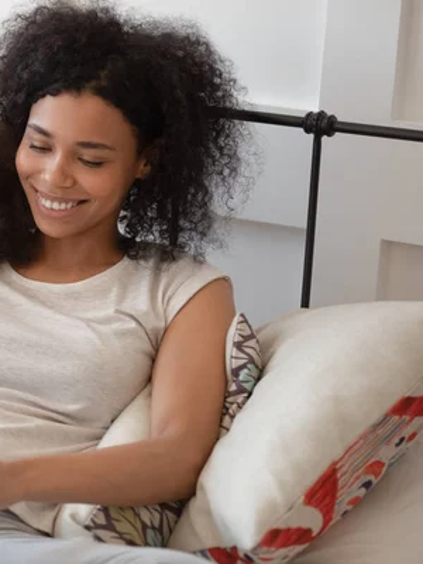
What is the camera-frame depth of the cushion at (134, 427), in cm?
238.6
